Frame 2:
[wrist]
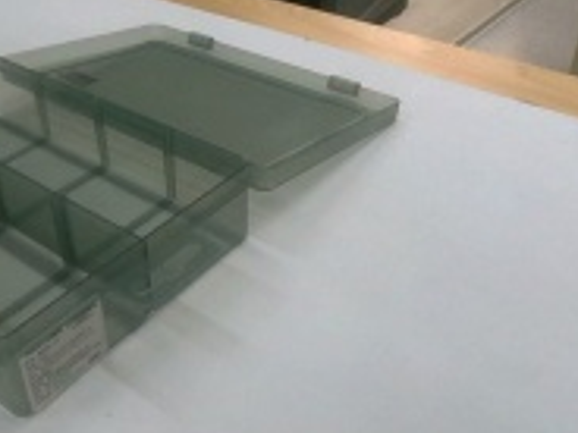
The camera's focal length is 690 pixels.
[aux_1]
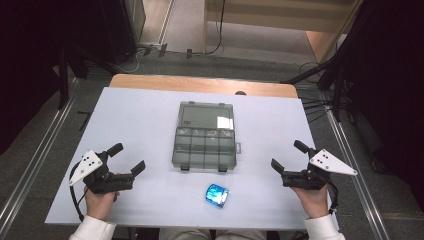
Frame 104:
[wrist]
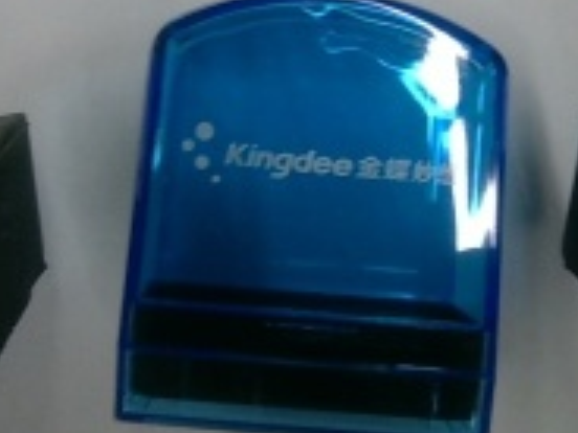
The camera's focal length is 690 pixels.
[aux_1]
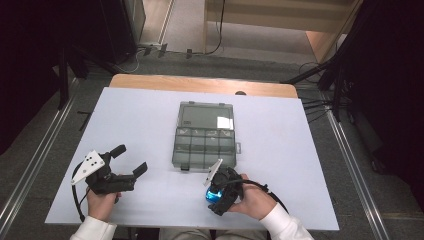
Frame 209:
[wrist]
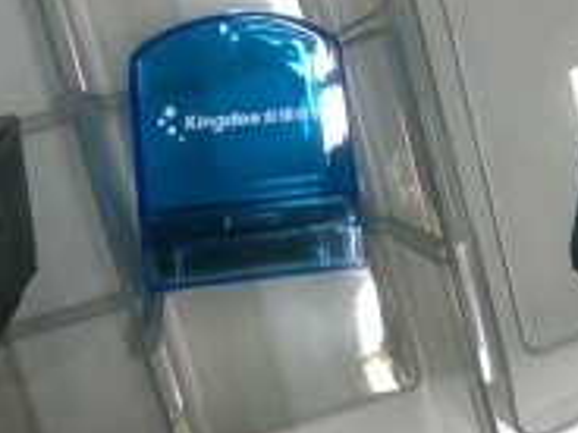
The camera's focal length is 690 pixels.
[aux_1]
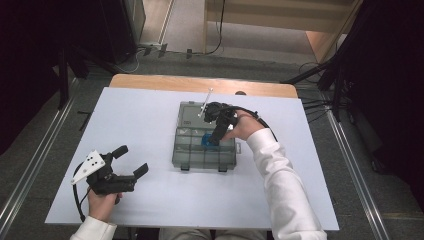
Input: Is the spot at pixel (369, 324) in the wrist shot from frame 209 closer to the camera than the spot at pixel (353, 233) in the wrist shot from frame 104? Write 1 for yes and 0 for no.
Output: 0
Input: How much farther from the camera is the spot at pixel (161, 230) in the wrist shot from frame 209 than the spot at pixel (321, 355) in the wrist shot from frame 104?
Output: 2.1 inches
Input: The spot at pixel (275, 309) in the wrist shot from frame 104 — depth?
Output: about 3.7 inches
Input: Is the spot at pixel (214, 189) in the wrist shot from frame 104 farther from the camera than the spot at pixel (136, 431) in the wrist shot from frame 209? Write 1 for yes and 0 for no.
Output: 0
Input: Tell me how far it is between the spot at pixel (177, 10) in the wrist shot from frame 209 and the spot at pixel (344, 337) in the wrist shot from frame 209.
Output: about 3.7 inches
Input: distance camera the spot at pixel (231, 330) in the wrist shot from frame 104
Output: about 3.7 inches
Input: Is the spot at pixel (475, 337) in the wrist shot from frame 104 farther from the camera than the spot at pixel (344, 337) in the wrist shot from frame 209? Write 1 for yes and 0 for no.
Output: 0
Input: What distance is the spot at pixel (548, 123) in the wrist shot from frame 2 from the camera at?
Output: about 15.8 inches
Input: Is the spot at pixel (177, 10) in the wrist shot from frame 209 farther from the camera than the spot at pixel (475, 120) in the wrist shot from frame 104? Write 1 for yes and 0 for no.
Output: 1
